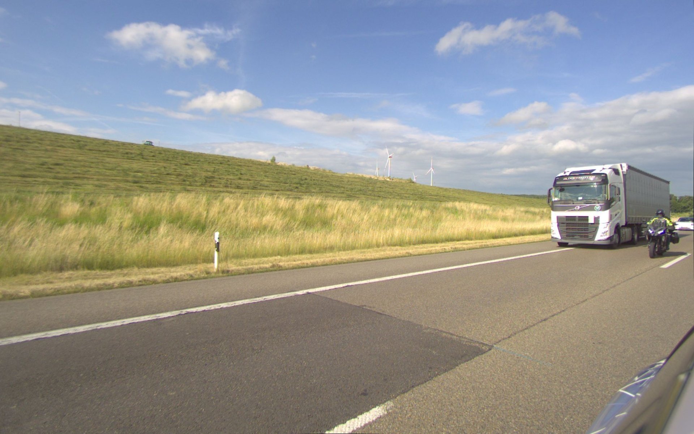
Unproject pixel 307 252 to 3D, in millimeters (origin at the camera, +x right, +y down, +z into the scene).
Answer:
(-1383, 1505, 14281)

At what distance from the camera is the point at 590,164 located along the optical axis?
1754 cm

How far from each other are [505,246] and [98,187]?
2778 cm

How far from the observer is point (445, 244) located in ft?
59.3

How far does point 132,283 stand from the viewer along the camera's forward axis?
777 cm

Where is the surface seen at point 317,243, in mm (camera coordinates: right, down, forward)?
(-1076, 1275, 15374)

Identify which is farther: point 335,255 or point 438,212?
point 438,212

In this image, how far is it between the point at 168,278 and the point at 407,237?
12.9 m

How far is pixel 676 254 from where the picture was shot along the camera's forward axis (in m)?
13.6

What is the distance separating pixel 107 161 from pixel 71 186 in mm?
15882

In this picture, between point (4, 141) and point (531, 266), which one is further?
point (4, 141)

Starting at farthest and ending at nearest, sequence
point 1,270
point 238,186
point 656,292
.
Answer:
point 238,186, point 1,270, point 656,292

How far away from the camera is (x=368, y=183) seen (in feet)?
242

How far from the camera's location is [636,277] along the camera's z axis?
27.9 feet

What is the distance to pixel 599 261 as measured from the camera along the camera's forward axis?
1141 cm

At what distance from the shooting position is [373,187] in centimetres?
6452

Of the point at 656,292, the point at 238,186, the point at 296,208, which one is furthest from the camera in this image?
the point at 238,186

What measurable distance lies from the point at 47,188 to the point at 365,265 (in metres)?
24.6

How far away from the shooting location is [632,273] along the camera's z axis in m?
9.16

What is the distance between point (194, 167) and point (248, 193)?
1653 cm

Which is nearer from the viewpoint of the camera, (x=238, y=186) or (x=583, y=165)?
(x=583, y=165)

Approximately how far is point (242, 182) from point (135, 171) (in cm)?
1086

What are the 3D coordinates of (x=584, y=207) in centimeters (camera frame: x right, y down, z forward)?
(1102, -25, 1634)
